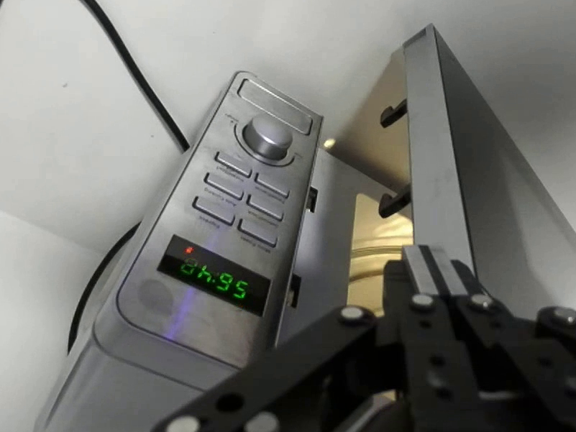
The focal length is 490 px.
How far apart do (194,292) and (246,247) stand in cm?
4.4

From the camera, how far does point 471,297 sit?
0.411ft

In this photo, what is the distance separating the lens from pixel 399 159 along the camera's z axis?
0.426 meters

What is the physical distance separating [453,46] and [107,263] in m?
0.401

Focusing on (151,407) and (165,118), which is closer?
(151,407)

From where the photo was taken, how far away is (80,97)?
17.28 inches

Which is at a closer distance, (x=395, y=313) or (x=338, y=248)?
(x=395, y=313)

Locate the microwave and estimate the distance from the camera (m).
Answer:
(240,229), 0.272 m

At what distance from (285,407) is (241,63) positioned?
33.8 centimetres

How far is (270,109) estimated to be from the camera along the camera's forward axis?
362 millimetres

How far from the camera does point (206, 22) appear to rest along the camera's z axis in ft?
1.234

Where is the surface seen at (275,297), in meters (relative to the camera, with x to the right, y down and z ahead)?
(-0.006, 0.042, 0.254)

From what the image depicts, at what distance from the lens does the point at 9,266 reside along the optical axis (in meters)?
0.522

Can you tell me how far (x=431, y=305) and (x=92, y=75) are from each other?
387mm

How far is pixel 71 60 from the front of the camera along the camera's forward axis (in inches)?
16.41

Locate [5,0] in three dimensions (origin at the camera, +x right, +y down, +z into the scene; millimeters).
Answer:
(-212, -163, 391)

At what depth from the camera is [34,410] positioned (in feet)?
1.489

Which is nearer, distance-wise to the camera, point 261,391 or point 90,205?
point 261,391
